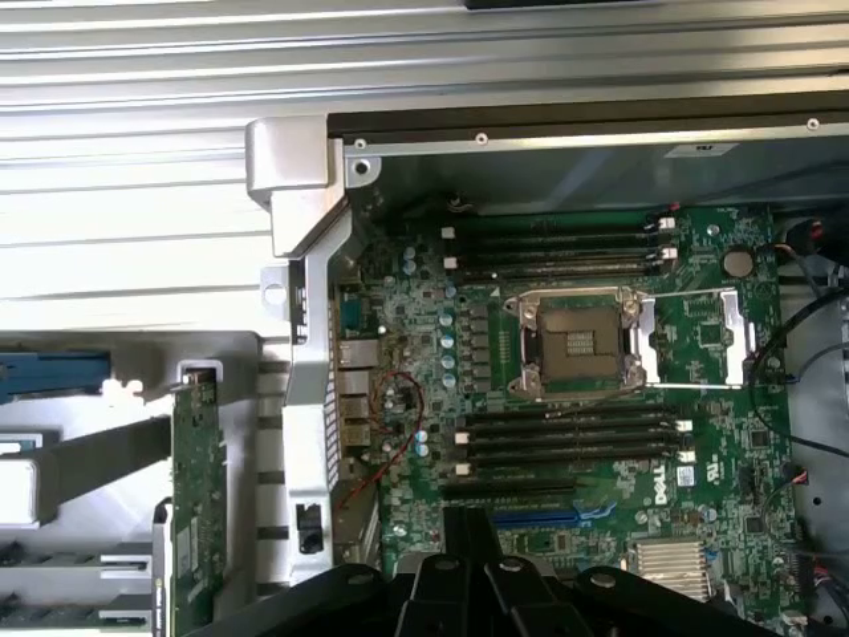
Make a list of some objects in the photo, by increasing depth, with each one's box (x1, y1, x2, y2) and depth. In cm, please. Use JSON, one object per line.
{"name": "blue plastic part", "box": [0, 352, 111, 405], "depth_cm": 26.3}
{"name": "green circuit board card", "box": [170, 370, 227, 637], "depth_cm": 32.0}
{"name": "black cable", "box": [747, 288, 849, 459], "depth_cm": 34.6}
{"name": "blue plastic part", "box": [492, 503, 616, 530], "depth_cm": 34.7}
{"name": "silver heat sink", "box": [635, 540, 711, 601], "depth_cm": 34.7}
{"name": "blue plastic part", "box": [340, 299, 362, 330], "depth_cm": 35.7}
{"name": "green motherboard", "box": [337, 207, 801, 632], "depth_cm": 36.1}

